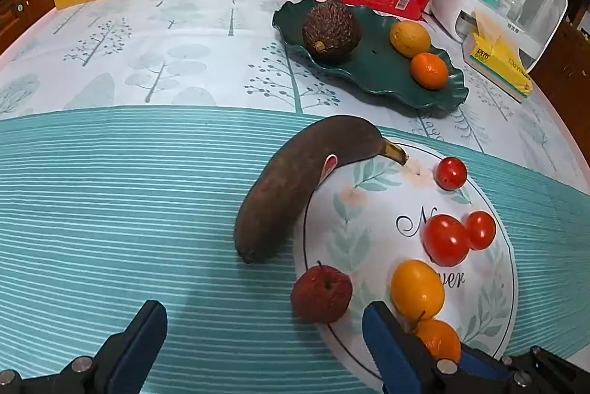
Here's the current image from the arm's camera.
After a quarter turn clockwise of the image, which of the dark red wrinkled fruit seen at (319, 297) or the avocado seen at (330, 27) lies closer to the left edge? the dark red wrinkled fruit
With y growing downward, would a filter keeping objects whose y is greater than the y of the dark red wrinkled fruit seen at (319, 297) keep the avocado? no
